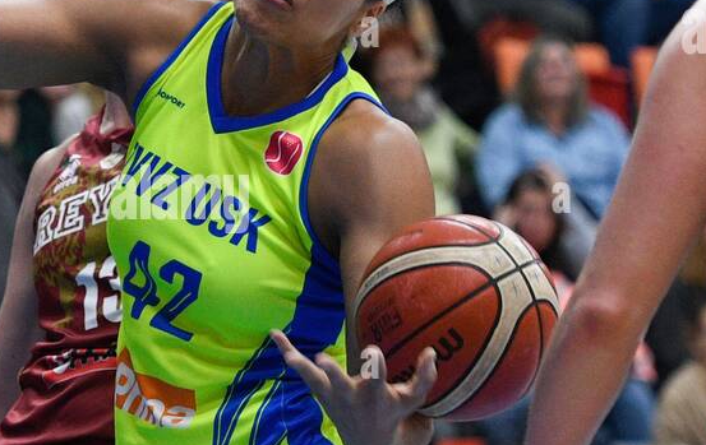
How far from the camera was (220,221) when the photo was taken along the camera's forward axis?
401 centimetres

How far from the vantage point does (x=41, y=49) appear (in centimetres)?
417

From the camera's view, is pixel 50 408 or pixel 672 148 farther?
pixel 50 408

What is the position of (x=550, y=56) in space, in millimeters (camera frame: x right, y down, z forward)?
(837, -704, 10433)

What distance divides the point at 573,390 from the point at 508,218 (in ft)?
21.0

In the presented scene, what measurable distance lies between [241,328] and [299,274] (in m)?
0.13

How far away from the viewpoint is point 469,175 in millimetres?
10684

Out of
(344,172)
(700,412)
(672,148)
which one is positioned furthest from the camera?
(700,412)

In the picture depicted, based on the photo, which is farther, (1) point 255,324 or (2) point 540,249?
(2) point 540,249

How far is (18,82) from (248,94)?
16.5 inches

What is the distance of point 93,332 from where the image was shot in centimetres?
450

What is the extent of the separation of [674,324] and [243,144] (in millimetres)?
6326

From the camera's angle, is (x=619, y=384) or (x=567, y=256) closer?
(x=619, y=384)

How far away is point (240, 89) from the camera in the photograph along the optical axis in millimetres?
4098

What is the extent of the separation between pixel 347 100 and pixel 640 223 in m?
0.85

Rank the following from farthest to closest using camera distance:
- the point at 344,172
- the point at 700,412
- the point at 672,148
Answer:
the point at 700,412 → the point at 344,172 → the point at 672,148

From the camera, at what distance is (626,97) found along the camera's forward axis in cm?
1143

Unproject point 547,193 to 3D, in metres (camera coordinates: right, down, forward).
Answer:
(0.77, -0.12, 9.79)

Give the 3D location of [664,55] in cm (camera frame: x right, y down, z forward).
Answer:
(43, -23, 340)

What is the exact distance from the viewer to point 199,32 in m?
4.20

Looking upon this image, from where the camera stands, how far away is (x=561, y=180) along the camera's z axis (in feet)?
32.9

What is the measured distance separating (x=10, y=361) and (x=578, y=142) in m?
6.03

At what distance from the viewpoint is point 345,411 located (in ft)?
11.8
